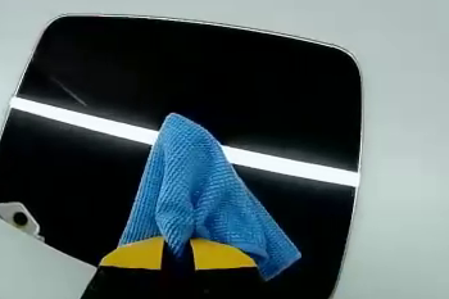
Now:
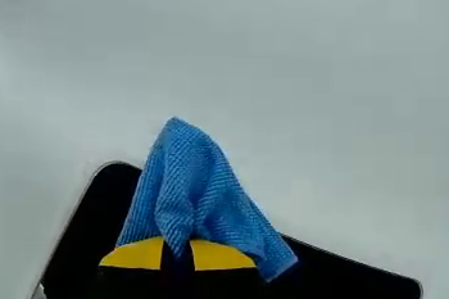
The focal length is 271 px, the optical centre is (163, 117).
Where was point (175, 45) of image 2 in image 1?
out of view
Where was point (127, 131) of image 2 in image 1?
[64, 4]
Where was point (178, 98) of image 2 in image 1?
out of view
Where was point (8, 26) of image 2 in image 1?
out of view
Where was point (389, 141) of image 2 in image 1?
out of view
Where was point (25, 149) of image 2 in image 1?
out of view
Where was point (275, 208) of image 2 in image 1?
[170, 11]
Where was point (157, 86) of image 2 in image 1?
out of view
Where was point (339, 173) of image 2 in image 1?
out of view
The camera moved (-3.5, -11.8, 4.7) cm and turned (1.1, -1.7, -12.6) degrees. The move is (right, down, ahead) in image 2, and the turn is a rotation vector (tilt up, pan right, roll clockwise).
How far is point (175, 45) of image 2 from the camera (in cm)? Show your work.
In image 1: out of view, so can't triangulate
Depth by eye ≈ 18.4 cm
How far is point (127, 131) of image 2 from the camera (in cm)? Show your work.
In image 1: (64, 4)
Lens distortion: too large to triangulate
Depth by eye ≈ 16.5 cm
